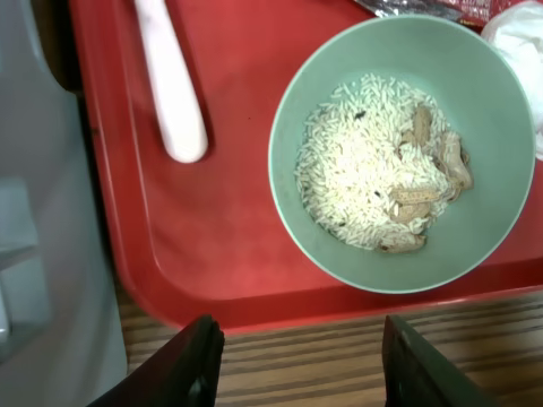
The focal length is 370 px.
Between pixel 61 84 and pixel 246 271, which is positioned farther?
pixel 246 271

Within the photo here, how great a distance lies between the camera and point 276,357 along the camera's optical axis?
0.219m

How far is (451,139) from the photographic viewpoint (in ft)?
0.622

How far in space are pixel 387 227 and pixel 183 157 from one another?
111 mm

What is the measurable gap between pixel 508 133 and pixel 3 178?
210mm

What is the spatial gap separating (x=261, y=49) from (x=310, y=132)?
0.163 feet

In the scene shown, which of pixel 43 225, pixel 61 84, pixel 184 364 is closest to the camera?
pixel 184 364

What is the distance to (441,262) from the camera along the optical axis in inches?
6.74

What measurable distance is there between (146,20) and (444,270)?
185mm

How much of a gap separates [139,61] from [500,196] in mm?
190

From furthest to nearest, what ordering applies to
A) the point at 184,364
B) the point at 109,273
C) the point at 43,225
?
1. the point at 109,273
2. the point at 43,225
3. the point at 184,364

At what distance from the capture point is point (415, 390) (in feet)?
0.219

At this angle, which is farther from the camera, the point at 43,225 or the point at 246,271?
the point at 246,271

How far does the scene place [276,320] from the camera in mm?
197

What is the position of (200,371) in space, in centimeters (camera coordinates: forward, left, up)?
(8.0, 1.5, -3.6)

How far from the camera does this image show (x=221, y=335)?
10.1cm

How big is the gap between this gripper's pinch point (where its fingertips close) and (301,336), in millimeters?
131

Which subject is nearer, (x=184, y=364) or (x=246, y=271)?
(x=184, y=364)

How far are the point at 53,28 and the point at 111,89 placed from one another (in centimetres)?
3.3

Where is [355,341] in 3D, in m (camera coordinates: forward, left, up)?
(0.219, -0.051, -0.084)

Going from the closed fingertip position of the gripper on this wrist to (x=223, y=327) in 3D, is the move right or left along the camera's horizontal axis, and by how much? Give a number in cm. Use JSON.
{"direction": "left", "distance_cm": 3.2}

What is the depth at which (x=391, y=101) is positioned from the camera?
0.189 m

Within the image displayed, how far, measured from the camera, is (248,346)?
0.713 ft

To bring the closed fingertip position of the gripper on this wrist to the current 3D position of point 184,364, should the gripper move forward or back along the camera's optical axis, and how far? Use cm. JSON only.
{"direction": "back", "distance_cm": 2.4}

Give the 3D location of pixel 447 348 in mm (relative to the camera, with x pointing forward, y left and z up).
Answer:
(221, -111, -92)

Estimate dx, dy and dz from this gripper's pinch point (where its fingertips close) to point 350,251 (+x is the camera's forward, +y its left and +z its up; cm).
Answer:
(9.2, -3.4, 0.9)

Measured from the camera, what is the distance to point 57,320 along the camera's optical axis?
158mm
